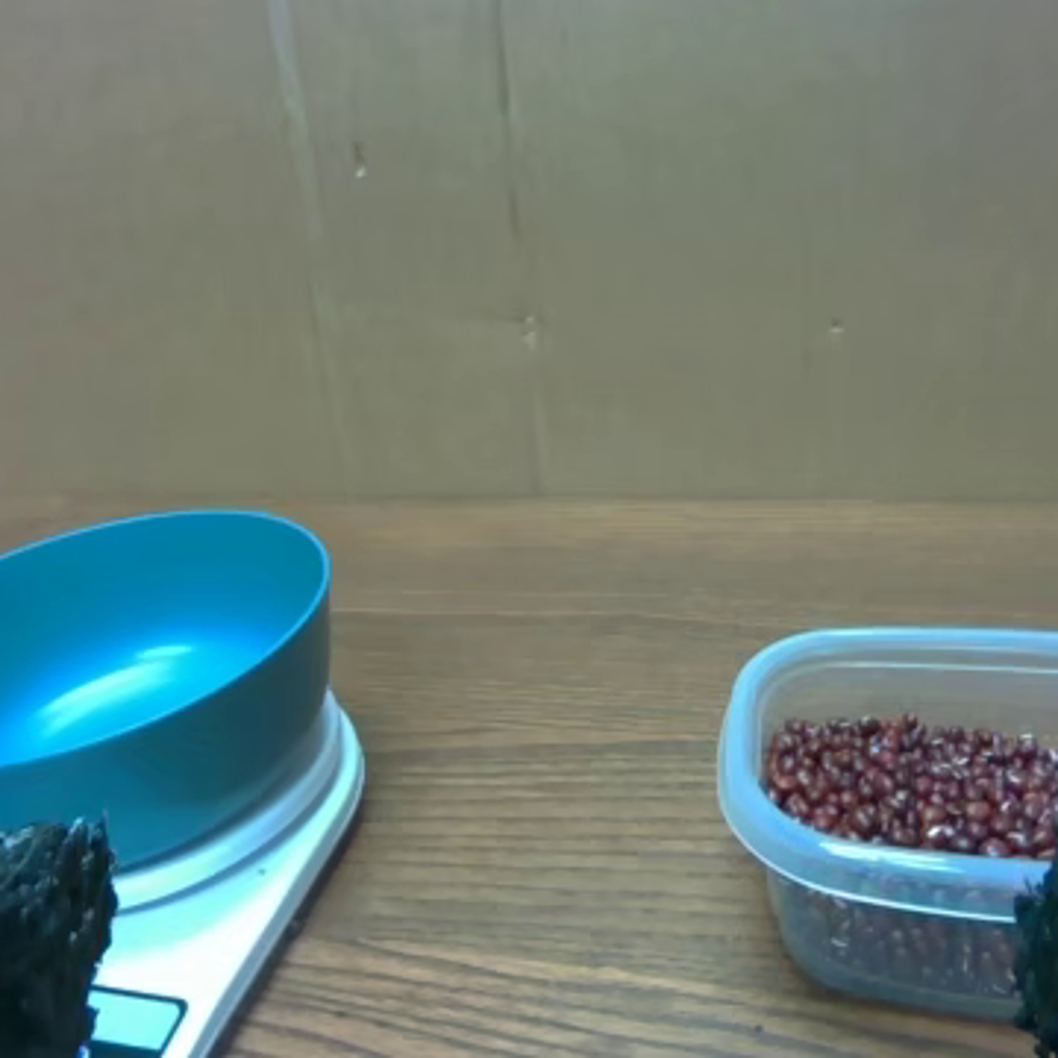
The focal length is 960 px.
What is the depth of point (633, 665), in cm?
46.4
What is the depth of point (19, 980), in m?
0.08
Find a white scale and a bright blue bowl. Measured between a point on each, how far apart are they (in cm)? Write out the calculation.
White scale: pixel (216, 897), depth ~ 31.5 cm
Bright blue bowl: pixel (92, 686), depth ~ 39.4 cm
Gap in the image plane ~ 10.0 cm
Depth gap = 39.4 - 31.5 = 7.9 cm
Distance = sqrt(gap in the image plane**2 + depth gap**2) = sqrt(10.0**2 + 7.9**2) = 12.7 cm
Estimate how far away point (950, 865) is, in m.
0.24
